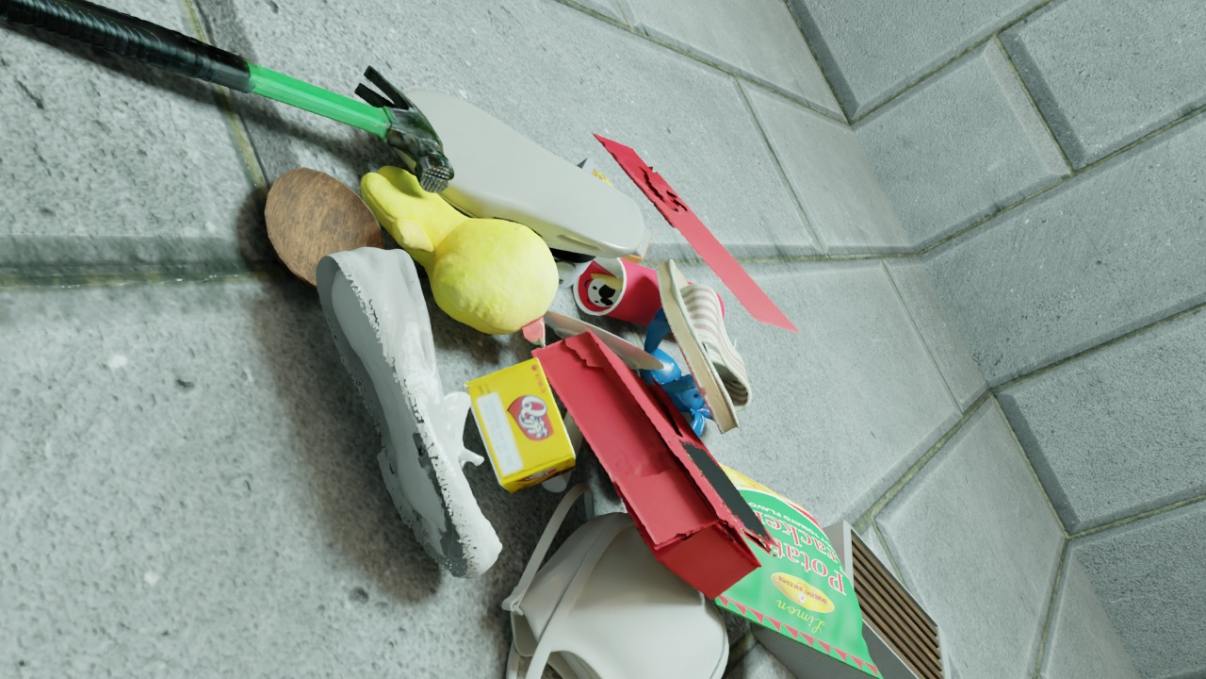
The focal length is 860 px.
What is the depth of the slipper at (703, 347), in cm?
83.9
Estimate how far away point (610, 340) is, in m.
0.84
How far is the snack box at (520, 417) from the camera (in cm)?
68.8
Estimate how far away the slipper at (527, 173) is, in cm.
84.4
